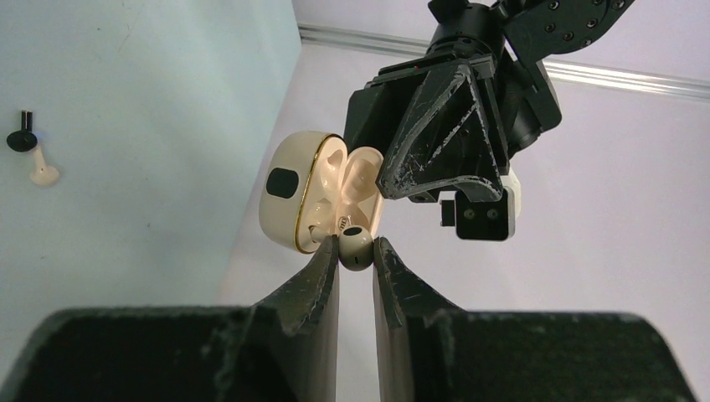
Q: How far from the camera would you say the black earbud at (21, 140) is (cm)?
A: 25.9 centimeters
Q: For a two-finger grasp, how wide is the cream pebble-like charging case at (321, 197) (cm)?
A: 5.1 centimeters
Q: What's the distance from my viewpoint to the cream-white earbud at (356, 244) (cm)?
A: 13.6 centimeters
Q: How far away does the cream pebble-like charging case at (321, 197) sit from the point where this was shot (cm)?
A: 15.1 centimeters
